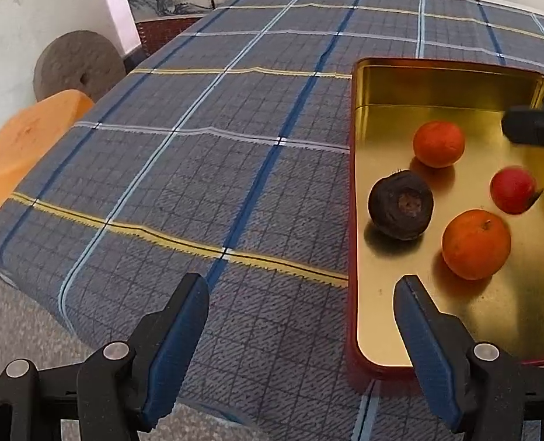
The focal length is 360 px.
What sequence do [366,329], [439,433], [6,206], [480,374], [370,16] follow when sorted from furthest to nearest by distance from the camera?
1. [370,16]
2. [6,206]
3. [366,329]
4. [439,433]
5. [480,374]

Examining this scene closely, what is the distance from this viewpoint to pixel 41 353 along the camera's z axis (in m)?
0.86

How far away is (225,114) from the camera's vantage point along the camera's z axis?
321 mm

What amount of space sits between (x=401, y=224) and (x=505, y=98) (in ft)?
0.60

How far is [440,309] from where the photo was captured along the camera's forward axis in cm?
18.1

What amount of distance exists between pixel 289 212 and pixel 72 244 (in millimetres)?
170

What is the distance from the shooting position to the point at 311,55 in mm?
375

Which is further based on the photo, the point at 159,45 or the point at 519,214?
the point at 159,45

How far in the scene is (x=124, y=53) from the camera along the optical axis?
63.58 inches

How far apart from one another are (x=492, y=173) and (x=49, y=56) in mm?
1592

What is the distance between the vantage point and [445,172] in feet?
0.79

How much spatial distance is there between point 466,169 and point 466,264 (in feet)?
0.33

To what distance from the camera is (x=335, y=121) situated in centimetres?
29.4

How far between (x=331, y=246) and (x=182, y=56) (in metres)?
0.34

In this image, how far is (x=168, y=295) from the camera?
0.707 ft

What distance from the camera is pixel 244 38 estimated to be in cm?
43.1

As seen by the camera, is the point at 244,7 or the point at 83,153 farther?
the point at 244,7

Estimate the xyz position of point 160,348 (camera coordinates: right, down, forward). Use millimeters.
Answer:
(-27, 30, 78)

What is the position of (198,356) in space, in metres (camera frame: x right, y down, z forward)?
(-0.041, 0.076, 0.187)

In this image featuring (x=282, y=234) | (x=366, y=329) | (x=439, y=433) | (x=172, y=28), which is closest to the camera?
(x=439, y=433)

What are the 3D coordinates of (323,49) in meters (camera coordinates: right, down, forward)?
(0.058, -0.198, 0.380)

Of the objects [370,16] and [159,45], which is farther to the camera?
[159,45]

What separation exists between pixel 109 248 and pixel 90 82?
1.49 metres
